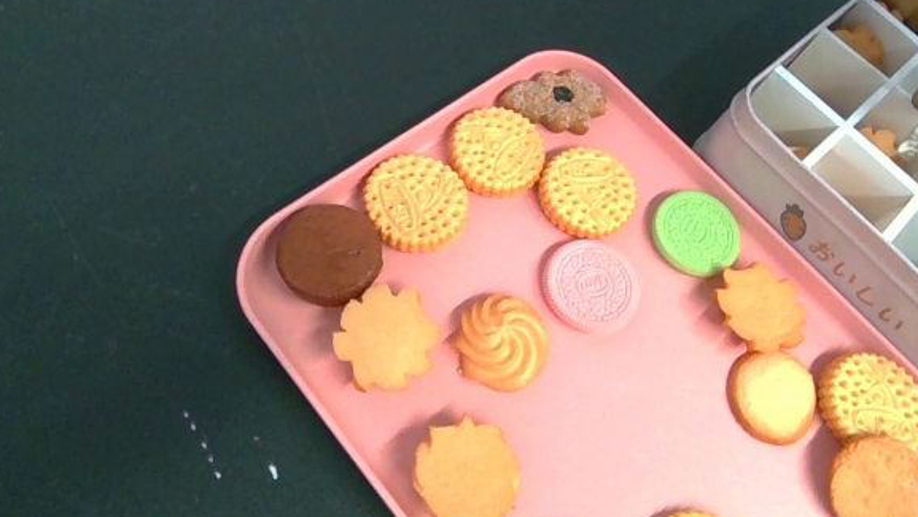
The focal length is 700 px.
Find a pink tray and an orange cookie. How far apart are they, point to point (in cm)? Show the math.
Pink tray: pixel (634, 446), depth ≈ 28.8 cm
Orange cookie: pixel (587, 186), depth ≈ 33.2 cm
Offset across the image ≈ 10.9 cm
Depth offset = 33.2 - 28.8 = 4.4 cm
Straight-line distance = sqrt(offset across the image^2 + depth offset^2) = sqrt(10.9^2 + 4.4^2) = 11.8 cm
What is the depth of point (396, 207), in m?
0.310
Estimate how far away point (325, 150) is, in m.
0.333
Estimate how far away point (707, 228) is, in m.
0.336
